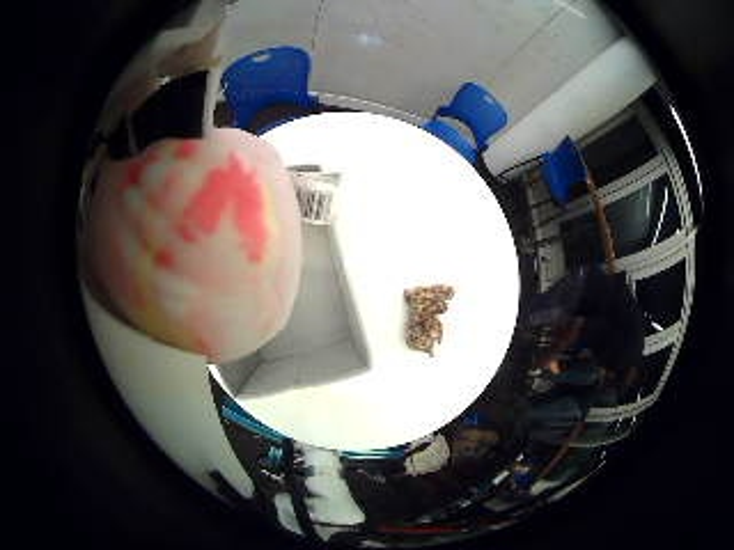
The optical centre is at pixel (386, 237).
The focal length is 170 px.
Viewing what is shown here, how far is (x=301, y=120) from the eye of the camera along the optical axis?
467 millimetres

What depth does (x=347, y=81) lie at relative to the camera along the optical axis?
52.86 inches

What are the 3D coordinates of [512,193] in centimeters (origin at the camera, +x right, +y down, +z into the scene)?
(179.5, -55.9, 216.0)

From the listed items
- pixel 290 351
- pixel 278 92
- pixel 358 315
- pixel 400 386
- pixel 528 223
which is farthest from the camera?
pixel 528 223

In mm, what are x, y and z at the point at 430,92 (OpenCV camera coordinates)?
(413, -1423, 1437)

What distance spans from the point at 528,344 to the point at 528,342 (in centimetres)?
3.0

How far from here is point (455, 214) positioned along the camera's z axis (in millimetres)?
553

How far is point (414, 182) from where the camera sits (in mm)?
535

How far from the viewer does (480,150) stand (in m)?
1.239

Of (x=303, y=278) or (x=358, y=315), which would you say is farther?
(x=303, y=278)

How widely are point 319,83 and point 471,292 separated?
2.154 meters

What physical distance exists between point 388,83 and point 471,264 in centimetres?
180.1

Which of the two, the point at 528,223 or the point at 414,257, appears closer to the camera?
the point at 414,257

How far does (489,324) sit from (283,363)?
23.06 inches

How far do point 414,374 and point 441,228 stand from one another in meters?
0.422

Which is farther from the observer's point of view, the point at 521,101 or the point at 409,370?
the point at 521,101

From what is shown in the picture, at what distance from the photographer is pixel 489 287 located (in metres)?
0.518

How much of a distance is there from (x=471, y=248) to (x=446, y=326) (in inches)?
10.16

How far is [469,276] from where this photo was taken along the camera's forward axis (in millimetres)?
501

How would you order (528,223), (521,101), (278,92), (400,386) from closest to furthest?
(400,386)
(278,92)
(521,101)
(528,223)

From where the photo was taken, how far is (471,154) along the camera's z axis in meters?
1.197

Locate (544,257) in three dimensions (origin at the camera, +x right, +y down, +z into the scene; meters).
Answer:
(2.228, 0.372, 1.925)

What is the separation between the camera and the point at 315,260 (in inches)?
14.40
